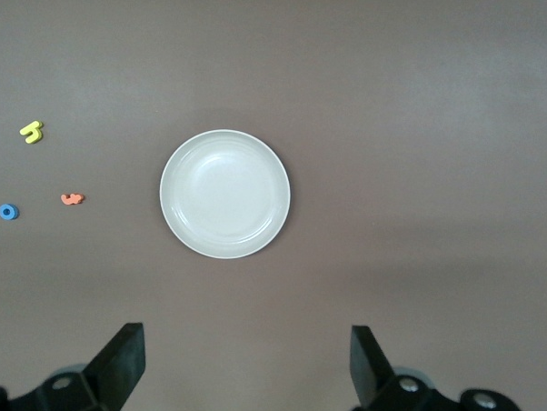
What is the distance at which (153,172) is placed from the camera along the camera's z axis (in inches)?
21.78

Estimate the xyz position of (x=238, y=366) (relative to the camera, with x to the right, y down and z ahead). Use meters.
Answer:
(-0.061, 0.279, 0.607)

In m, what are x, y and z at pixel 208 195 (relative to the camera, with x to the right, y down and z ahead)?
(-0.102, -0.016, 0.553)

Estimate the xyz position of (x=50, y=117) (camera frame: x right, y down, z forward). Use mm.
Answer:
(-345, -136, 539)

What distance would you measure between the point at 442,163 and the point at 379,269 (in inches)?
7.72

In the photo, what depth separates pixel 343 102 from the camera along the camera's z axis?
0.534 metres

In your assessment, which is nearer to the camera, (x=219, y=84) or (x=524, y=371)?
(x=219, y=84)

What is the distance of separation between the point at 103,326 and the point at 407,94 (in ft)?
2.054

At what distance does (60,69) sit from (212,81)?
0.757ft

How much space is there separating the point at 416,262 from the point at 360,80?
30.4 centimetres

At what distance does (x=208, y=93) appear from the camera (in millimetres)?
533

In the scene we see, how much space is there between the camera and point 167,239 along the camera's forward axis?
0.572m

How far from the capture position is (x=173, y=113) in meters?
0.538

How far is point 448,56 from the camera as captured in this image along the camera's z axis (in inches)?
20.62

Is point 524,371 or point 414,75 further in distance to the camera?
point 524,371

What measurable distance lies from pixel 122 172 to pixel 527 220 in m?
0.655

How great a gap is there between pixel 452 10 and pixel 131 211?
1.898 feet

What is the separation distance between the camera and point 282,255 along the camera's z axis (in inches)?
22.59

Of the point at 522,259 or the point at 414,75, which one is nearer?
the point at 414,75

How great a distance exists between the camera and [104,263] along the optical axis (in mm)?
579

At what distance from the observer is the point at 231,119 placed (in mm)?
539
